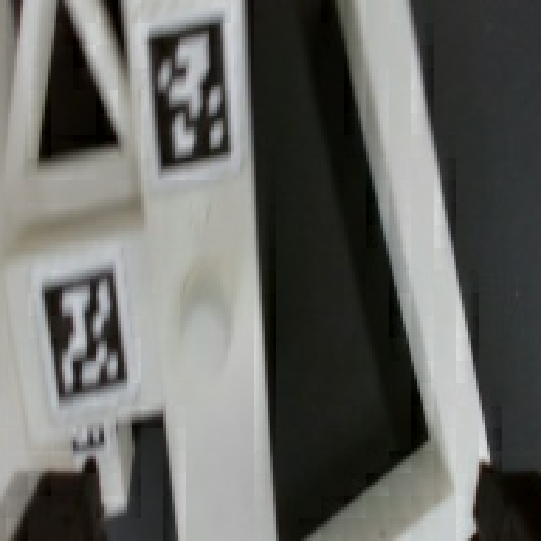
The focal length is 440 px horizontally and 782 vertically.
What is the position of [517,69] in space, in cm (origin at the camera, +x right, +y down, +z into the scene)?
(12.3, -5.7, 22.6)

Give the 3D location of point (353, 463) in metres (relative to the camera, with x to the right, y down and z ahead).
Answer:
(0.047, 0.061, 0.253)

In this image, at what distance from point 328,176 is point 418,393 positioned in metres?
0.087

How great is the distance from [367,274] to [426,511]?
0.243 ft

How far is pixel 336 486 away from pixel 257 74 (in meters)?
0.136

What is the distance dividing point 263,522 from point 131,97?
0.081 meters

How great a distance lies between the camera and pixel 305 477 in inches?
9.88

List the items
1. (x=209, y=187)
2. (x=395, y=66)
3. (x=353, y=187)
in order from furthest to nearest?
(x=353, y=187) > (x=395, y=66) > (x=209, y=187)

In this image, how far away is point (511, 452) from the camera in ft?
0.866

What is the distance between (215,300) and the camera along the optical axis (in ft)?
0.368

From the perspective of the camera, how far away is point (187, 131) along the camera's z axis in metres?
0.117

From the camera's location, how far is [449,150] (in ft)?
0.752

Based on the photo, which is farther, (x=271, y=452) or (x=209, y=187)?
(x=271, y=452)

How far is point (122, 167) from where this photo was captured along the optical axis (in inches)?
4.90

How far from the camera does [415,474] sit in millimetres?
246

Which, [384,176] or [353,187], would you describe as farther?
[353,187]

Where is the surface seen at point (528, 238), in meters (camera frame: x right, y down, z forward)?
(0.137, -0.010, 0.242)

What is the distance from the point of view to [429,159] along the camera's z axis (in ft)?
0.648

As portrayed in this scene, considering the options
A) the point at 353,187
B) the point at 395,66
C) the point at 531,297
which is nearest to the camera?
the point at 395,66

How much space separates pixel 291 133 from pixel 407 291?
0.233 ft

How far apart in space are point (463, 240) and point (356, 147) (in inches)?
2.59

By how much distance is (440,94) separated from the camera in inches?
8.81

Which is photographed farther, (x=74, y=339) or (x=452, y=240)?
(x=452, y=240)
